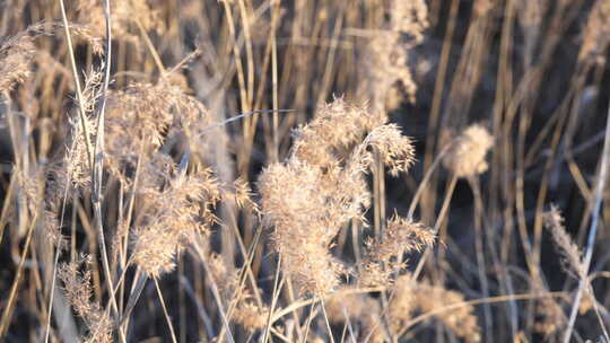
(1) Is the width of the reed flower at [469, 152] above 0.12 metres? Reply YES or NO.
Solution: NO.
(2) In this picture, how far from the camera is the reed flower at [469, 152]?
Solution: 1.59 metres.
